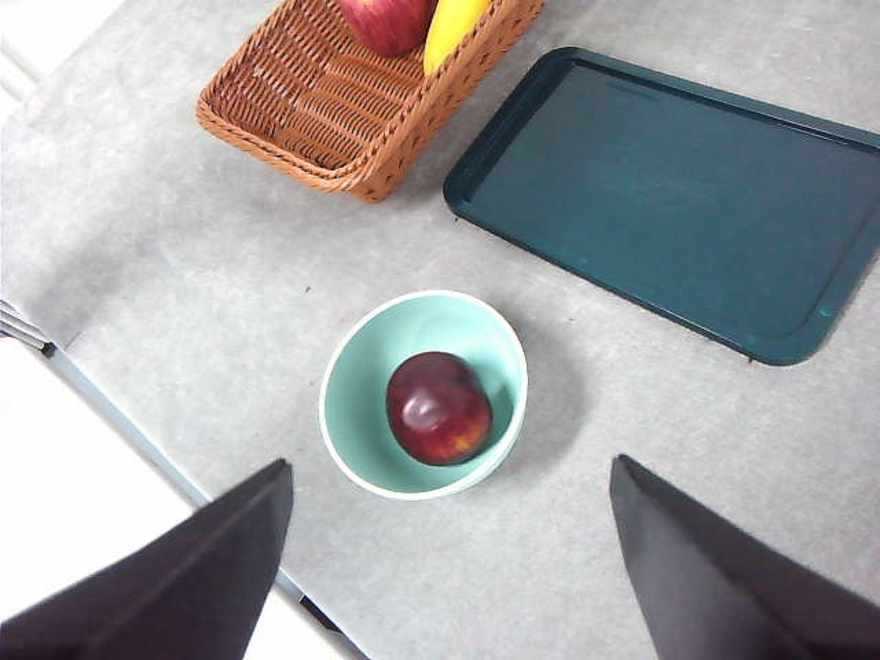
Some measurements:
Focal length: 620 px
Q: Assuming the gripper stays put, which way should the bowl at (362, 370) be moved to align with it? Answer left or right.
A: right
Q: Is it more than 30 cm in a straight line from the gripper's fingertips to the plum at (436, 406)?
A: No.
